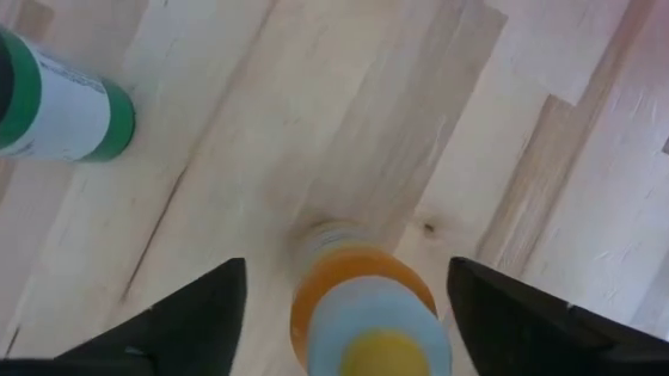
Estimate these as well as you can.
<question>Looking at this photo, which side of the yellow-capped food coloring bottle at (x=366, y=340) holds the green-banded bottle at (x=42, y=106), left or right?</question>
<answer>Left.</answer>
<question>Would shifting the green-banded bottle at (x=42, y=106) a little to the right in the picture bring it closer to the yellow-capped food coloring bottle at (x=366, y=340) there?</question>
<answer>Yes.</answer>
